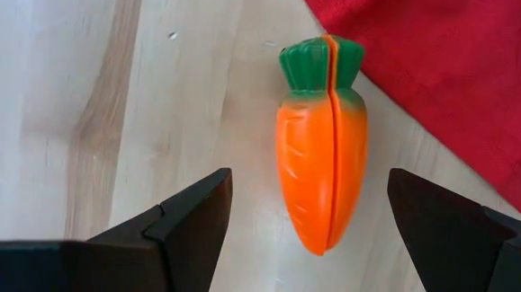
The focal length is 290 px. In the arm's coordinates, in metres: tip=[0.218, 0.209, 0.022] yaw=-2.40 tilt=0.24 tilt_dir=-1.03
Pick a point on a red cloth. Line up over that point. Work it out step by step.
Red cloth: pixel (464, 31)
Going straight down, the gripper lands at: (316, 182)
Offset right in the picture ≈ 0.076 m
Offset up in the picture ≈ 0.063 m
Picture right, in the arm's axes = (cos(yaw), sin(yaw)) = (cos(-2.40), sin(-2.40)) = (-0.737, -0.675)
Picture up, in the arm's axes = (-sin(yaw), cos(yaw)) = (0.675, -0.737)
Move = offset right × picture right + offset up × picture up = 0.076 × (-0.737, -0.675) + 0.063 × (0.675, -0.737) = (-0.013, -0.098) m
Goal = tip + move = (0.218, 0.209) + (-0.013, -0.098) = (0.205, 0.111) m
Length of the move = √((-0.013)² + (-0.098)²) = 0.099 m
Lined up to begin with (within 0.02 m)? 0.099 ≥ 0.02, so no
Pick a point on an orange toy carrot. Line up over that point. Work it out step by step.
Orange toy carrot: pixel (322, 117)
Going straight down, the gripper lands at: (316, 182)
Offset right in the picture ≈ 0.002 m
Offset up in the picture ≈ 0.025 m
Picture right, in the arm's axes = (cos(yaw), sin(yaw)) = (cos(-2.40), sin(-2.40)) = (-0.737, -0.675)
Picture up, in the arm's axes = (-sin(yaw), cos(yaw)) = (0.675, -0.737)
Move = offset right × picture right + offset up × picture up = 0.002 × (-0.737, -0.675) + 0.025 × (0.675, -0.737) = (0.015, -0.020) m
Goal = tip + move = (0.218, 0.209) + (0.015, -0.020) = (0.233, 0.189) m
Length of the move = √(0.015² + (-0.020)²) = 0.025 m
Lined up to begin with (within 0.02 m)? 0.025 ≥ 0.02, so no
